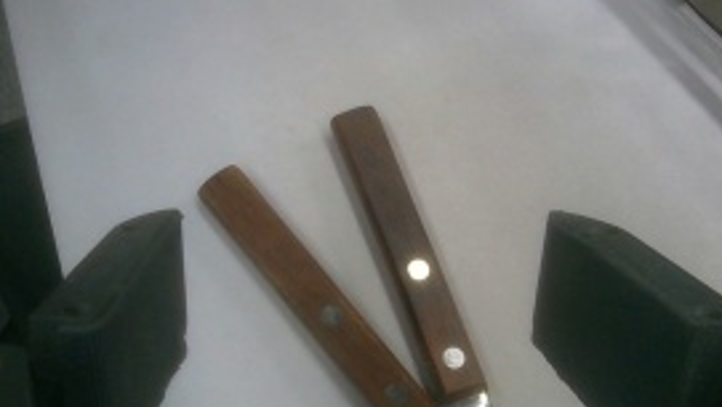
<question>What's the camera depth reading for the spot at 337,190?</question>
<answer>I'd estimate 195 millimetres.</answer>
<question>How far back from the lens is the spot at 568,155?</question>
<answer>It's 202 millimetres away.</answer>
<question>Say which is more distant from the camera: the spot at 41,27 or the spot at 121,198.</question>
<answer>The farther one is the spot at 41,27.</answer>
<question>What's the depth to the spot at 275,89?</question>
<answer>Its depth is about 213 millimetres.</answer>
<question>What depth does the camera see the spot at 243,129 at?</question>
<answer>Somewhere near 205 millimetres.</answer>
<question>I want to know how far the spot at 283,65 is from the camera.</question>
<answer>That's 218 millimetres.</answer>
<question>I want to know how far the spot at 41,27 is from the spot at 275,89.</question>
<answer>It comes to 106 millimetres.</answer>
